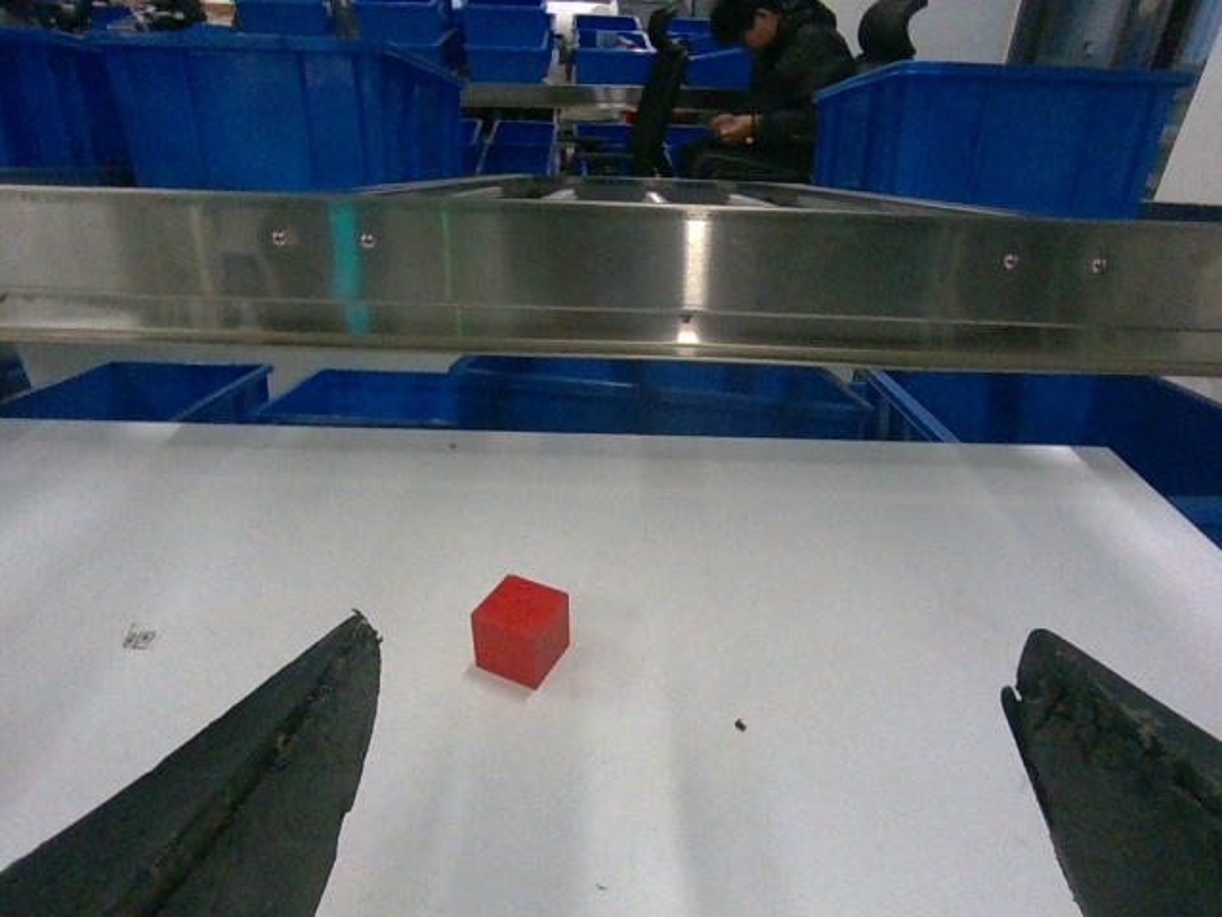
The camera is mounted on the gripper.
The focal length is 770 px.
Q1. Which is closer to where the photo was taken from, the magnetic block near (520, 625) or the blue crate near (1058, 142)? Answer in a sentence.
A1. Of the magnetic block near (520, 625) and the blue crate near (1058, 142), the camera is closer to the magnetic block.

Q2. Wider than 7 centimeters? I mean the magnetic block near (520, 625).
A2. no

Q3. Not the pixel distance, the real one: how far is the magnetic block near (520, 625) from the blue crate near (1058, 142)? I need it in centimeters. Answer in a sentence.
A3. The 3D distance between the magnetic block near (520, 625) and the blue crate near (1058, 142) comes to 90.8 centimeters.

